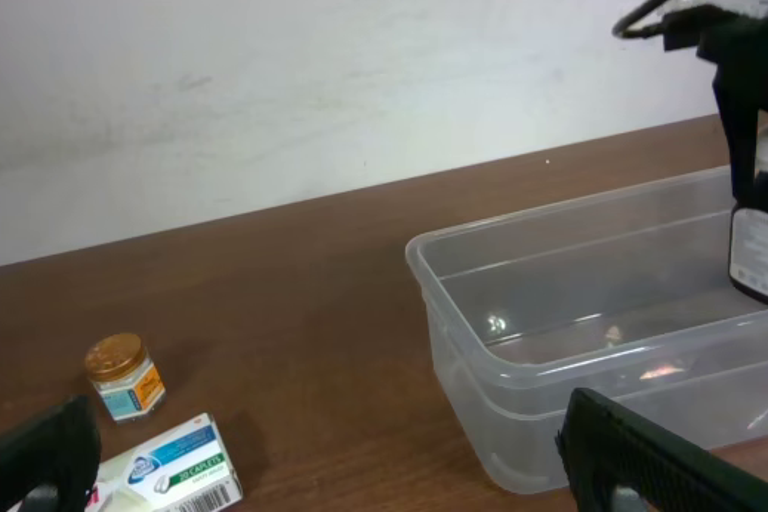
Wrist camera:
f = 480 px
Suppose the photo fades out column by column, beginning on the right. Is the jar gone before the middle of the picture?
No.
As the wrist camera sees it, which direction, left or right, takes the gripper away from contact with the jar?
Right.
